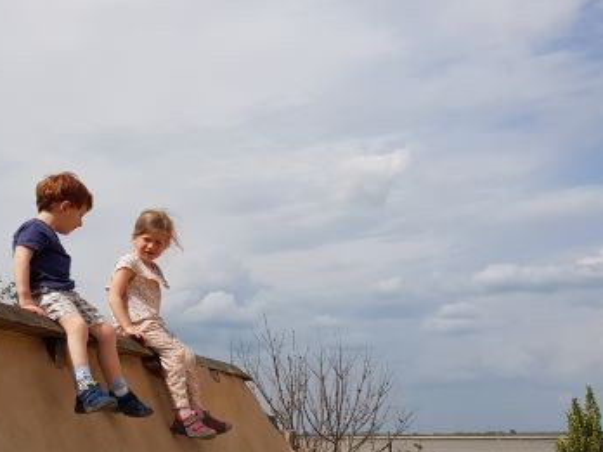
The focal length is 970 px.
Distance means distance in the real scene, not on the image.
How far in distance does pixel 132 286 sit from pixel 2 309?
1885mm

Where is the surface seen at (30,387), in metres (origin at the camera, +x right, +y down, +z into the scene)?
(-1.20, 0.71, 4.26)

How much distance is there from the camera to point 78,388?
168 inches

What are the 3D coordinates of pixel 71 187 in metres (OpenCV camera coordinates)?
(-1.18, -0.20, 4.95)

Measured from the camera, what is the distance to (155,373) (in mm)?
6085

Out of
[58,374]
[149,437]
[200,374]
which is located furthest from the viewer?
[200,374]

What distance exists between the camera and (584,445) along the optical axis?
720 inches

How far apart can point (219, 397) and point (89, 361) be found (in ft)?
9.16

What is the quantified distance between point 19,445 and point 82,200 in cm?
149

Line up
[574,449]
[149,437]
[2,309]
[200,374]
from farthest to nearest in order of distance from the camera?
1. [574,449]
2. [200,374]
3. [149,437]
4. [2,309]

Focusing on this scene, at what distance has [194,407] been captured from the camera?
5853 mm

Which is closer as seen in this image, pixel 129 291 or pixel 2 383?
pixel 2 383

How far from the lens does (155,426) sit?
5.63m

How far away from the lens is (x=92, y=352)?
4.95 metres

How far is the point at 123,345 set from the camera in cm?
527

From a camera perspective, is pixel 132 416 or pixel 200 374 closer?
pixel 132 416

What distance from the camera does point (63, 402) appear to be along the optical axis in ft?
14.9

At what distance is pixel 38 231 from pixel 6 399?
1.06 m

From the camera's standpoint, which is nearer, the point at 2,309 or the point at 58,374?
the point at 2,309

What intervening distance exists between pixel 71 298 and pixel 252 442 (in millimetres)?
3197

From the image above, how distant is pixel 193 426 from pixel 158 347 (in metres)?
0.52

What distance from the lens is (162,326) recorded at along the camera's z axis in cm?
590

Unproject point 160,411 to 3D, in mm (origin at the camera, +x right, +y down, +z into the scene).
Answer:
(-866, 1135, 5930)
